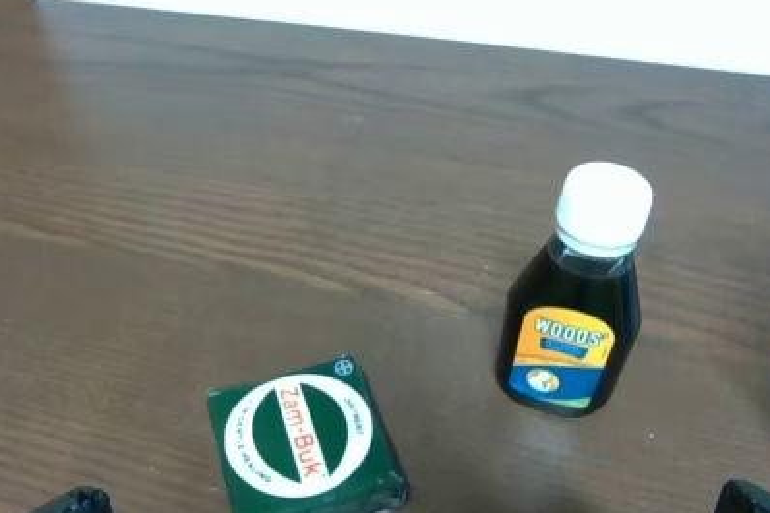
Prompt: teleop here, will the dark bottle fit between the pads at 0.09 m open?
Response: Yes.

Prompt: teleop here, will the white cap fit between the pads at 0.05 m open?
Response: Yes.

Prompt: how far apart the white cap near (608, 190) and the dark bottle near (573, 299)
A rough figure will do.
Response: The white cap near (608, 190) and the dark bottle near (573, 299) are 0.04 m apart.

